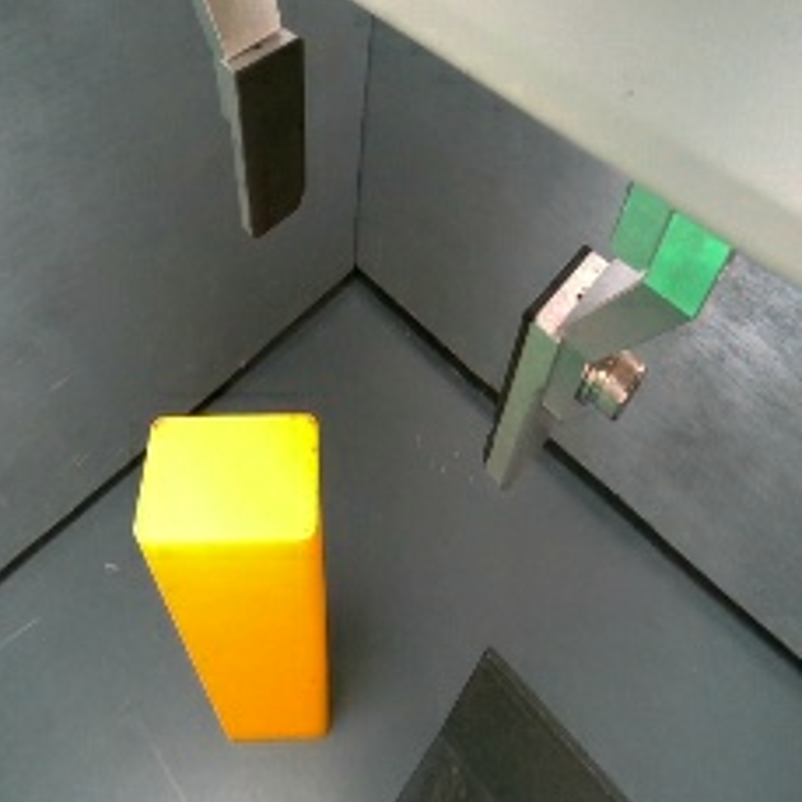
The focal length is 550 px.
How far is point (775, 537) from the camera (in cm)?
26.7
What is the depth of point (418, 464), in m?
0.34
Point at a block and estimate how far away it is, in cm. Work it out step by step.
Position in the image: (229, 513)
Edges: (154, 582), (322, 574)
Size in pixels = √((322 − 154)² + (582 − 574)²) = 168 px
Actual size ≈ 4.9 cm
Depth = focal length × actual size ÷ size in pixels = 550 × 4.9 ÷ 168 = 16.0 cm
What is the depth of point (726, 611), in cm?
29.6
